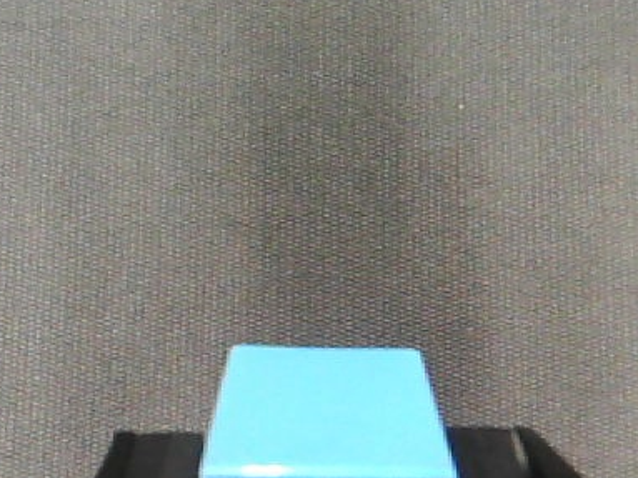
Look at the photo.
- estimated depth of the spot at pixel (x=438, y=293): 25.1 cm
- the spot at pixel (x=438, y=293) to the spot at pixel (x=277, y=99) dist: 7.9 cm
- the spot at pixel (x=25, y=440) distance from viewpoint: 24.7 cm
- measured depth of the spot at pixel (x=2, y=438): 24.7 cm
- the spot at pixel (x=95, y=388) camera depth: 24.9 cm
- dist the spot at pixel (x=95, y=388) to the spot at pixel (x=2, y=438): 3.1 cm
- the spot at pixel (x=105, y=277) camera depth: 25.3 cm
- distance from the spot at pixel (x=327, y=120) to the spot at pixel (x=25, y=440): 13.3 cm
